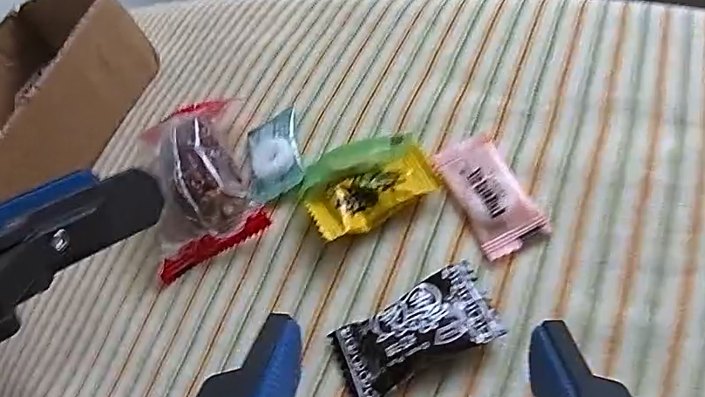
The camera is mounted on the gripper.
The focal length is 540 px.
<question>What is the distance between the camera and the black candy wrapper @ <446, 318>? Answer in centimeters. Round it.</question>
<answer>16 centimeters</answer>
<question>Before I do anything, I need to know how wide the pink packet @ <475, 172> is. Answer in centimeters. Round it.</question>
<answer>2 centimeters</answer>
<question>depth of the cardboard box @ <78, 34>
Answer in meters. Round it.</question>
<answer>0.23 meters</answer>
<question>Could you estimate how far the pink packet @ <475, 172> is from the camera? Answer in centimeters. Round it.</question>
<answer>19 centimeters</answer>
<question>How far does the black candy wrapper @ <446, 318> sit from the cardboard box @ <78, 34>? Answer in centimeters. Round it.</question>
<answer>23 centimeters</answer>
